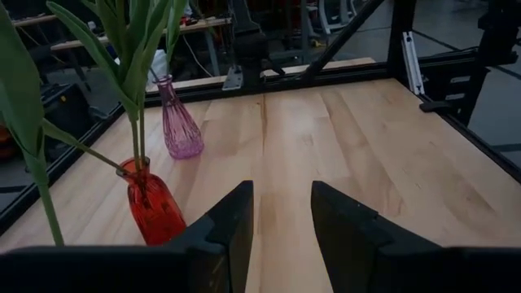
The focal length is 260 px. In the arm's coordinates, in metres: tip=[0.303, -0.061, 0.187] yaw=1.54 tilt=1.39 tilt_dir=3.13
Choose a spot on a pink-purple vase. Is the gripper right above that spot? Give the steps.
Pink-purple vase: pixel (183, 139)
Spot straight below the gripper: below the picture
Offset right in the picture ≈ -0.171 m
Offset up in the picture ≈ 0.342 m
Picture right, in the arm's axes = (cos(yaw), sin(yaw)) = (cos(1.54), sin(1.54)) = (0.031, 1.000)
Picture up, in the arm's axes = (-sin(yaw), cos(yaw)) = (-1.000, 0.031)
Move = offset right · picture right + offset up · picture up = -0.171 · (0.031, 1.000) + 0.342 · (-1.000, 0.031) = (-0.347, -0.160) m
New position = tip + move = (0.303, -0.061) + (-0.347, -0.160) = (-0.044, -0.221) m
Length of the move = √((-0.347)² + (-0.160)²) = 0.382 m
Lined up (within 0.02 m)? 0.382 ≥ 0.02, so no
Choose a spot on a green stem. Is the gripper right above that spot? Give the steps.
Green stem: pixel (42, 187)
Spot straight below the gripper: below the picture
Offset right in the picture ≈ -0.152 m
Offset up in the picture ≈ 0.046 m
Picture right, in the arm's axes = (cos(yaw), sin(yaw)) = (cos(1.54), sin(1.54)) = (0.031, 1.000)
Picture up, in the arm's axes = (-sin(yaw), cos(yaw)) = (-1.000, 0.031)
Move = offset right · picture right + offset up · picture up = -0.152 · (0.031, 1.000) + 0.046 · (-1.000, 0.031) = (-0.051, -0.151) m
New position = tip + move = (0.303, -0.061) + (-0.051, -0.151) = (0.252, -0.212) m
Length of the move = √((-0.051)² + (-0.151)²) = 0.159 m
Lined up (within 0.02 m)? 0.159 ≥ 0.02, so no
